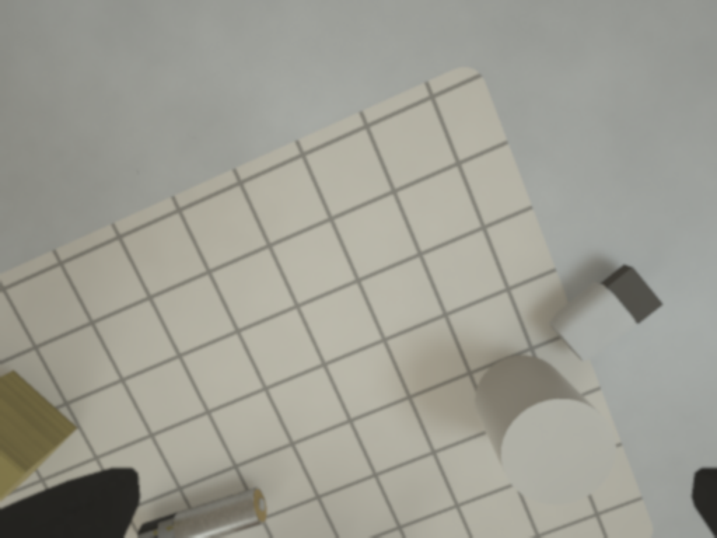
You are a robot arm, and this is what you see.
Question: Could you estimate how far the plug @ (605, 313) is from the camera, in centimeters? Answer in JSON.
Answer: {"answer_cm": 24.3}

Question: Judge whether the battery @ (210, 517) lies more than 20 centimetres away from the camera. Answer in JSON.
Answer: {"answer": true}

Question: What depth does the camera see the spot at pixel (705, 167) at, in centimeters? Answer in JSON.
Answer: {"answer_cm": 24.8}

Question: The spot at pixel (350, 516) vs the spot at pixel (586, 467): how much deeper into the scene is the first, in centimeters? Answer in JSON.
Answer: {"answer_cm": 6.5}

